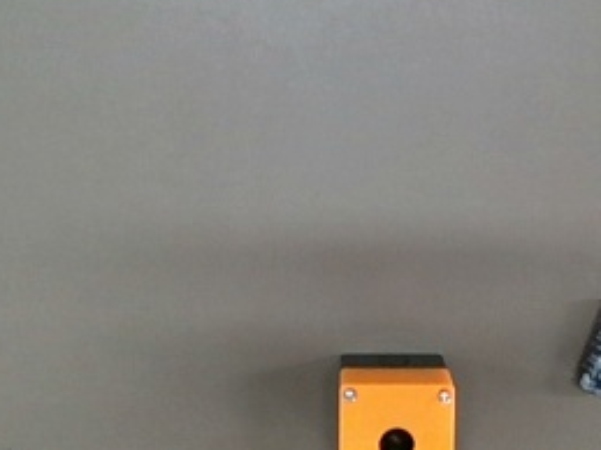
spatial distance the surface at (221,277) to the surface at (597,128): 10.8 inches
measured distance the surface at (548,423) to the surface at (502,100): 8.9 inches
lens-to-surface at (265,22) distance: 23.3 inches
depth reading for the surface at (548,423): 24.8 inches
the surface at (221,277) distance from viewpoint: 24.5 inches
